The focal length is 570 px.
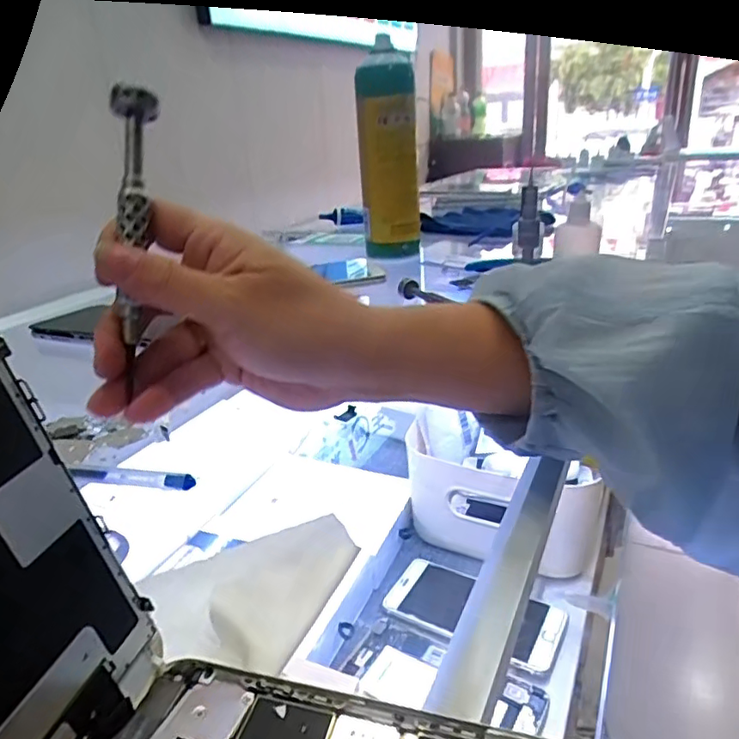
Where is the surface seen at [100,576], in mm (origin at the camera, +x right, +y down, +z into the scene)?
(-69, 53, 147)

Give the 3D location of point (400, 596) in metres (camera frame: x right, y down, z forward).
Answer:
(0.030, 0.218, 0.548)

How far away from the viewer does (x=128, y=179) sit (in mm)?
227

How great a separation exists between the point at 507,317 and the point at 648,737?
1.167 m

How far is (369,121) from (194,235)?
43.2cm

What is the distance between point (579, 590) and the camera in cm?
55.4

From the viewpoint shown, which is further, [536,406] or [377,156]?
[377,156]

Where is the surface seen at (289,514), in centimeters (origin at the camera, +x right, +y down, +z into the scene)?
(-8.9, 16.1, 63.7)

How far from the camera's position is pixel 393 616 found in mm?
519

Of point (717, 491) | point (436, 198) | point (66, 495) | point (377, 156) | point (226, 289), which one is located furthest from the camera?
point (436, 198)

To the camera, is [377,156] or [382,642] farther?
[377,156]

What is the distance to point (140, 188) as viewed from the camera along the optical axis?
0.749ft

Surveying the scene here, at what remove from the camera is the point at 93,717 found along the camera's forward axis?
138 millimetres

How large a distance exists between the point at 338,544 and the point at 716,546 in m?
0.189

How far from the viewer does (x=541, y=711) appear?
1.404 feet

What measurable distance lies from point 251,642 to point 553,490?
0.140 meters

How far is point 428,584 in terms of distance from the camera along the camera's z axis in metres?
0.573

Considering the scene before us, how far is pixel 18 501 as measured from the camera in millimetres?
130

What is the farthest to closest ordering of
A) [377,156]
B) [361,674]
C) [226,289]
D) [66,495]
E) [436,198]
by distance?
[436,198] → [377,156] → [361,674] → [226,289] → [66,495]

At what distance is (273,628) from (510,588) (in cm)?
8.5

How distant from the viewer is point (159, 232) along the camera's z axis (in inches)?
9.33

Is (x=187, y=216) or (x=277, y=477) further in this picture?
(x=277, y=477)
